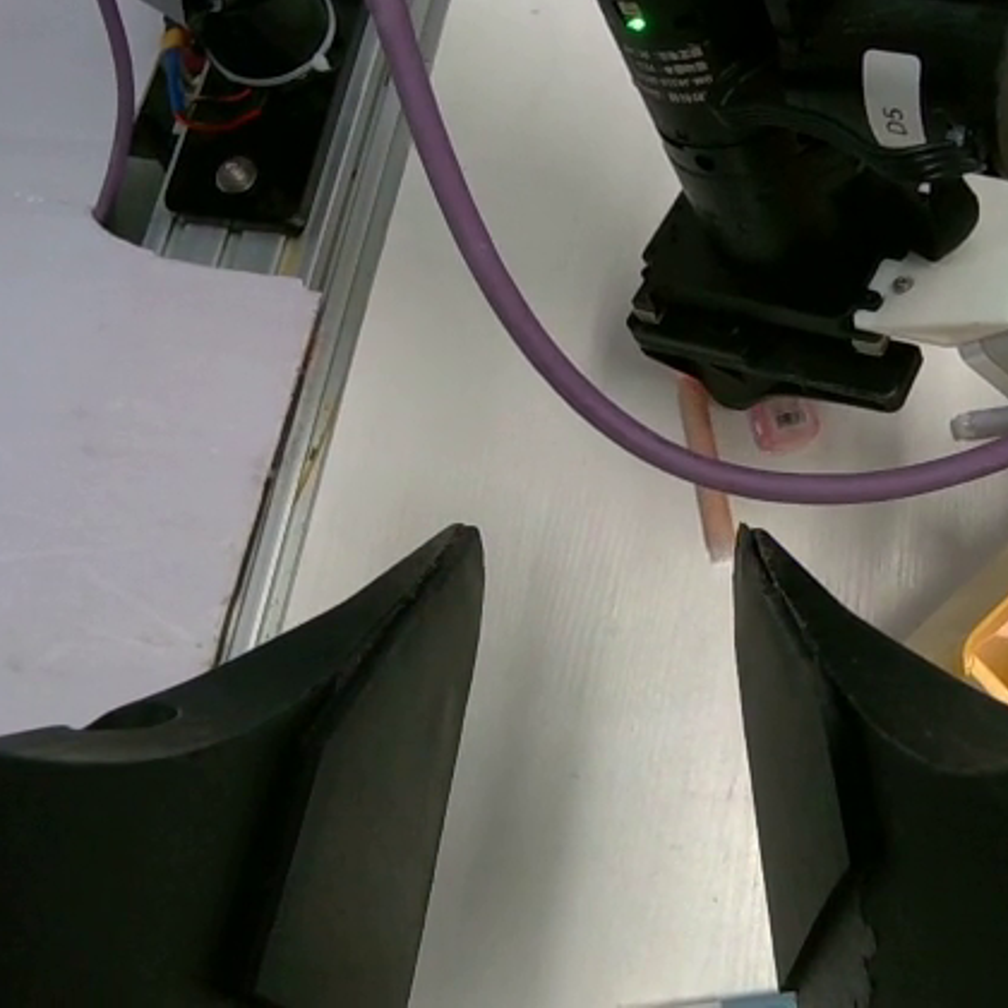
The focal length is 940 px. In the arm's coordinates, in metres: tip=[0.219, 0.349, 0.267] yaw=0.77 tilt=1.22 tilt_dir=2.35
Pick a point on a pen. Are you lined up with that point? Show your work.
Pen: at (716, 529)
Where the gripper would land if lowered straight down: (645, 682)
Error right in the picture ≈ 0.030 m
Error up in the picture ≈ 0.064 m
Picture right, in the arm's axes = (cos(yaw), sin(yaw)) = (cos(0.77), sin(0.77)) = (0.718, 0.696)
Picture up, in the arm's axes = (-sin(yaw), cos(yaw)) = (-0.696, 0.718)
Move = error right * picture right + error up * picture up = 0.030 * (0.718, 0.696) + 0.064 * (-0.696, 0.718) = (-0.023, 0.067) m
Target = tip + move = (0.219, 0.349) + (-0.023, 0.067) = (0.196, 0.416) m
Distance to move = sqrt((-0.023)^2 + 0.067^2) = 0.071 m
Lined up (within 0.02 m)? 0.071 >= 0.02, so no
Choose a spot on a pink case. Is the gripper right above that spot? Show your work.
Pink case: at (788, 426)
Where the gripper would land if lowered straight down: (645, 682)
Error right in the picture ≈ 0.061 m
Error up in the picture ≈ 0.106 m
Picture right, in the arm's axes = (cos(yaw), sin(yaw)) = (cos(0.77), sin(0.77)) = (0.718, 0.696)
Picture up, in the arm's axes = (-sin(yaw), cos(yaw)) = (-0.696, 0.718)
Move = error right * picture right + error up * picture up = 0.061 * (0.718, 0.696) + 0.106 * (-0.696, 0.718) = (-0.030, 0.119) m
Target = tip + move = (0.219, 0.349) + (-0.030, 0.119) = (0.189, 0.468) m
Distance to move = sqrt((-0.030)^2 + 0.119^2) = 0.123 m
Lined up (within 0.02 m)? 0.123 >= 0.02, so no
